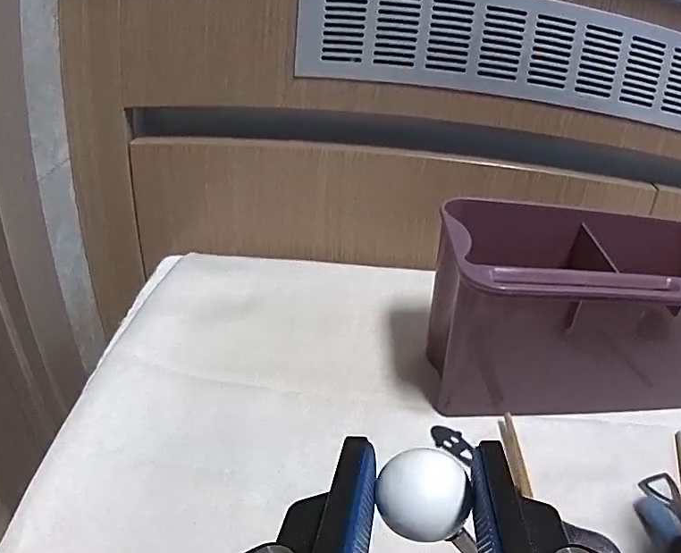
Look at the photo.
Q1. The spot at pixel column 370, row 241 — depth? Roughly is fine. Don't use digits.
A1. Forty-five centimetres

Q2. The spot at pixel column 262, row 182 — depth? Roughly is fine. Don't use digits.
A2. Forty-three centimetres

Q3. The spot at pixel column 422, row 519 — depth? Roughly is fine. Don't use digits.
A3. Ten centimetres

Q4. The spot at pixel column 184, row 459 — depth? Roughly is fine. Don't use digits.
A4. Twenty-seven centimetres

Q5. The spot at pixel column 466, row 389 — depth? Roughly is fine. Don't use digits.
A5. Twenty-nine centimetres

